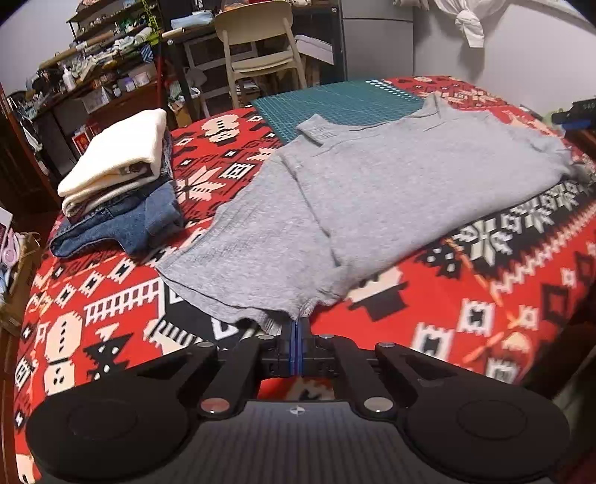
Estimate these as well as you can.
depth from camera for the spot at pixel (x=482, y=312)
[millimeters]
167

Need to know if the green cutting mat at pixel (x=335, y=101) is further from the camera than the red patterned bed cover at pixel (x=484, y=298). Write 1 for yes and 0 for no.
1

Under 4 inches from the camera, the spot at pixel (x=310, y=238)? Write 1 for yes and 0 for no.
0

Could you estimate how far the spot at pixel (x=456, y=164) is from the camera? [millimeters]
268

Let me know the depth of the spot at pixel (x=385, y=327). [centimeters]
17.4

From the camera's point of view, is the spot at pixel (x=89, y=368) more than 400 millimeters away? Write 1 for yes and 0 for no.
0

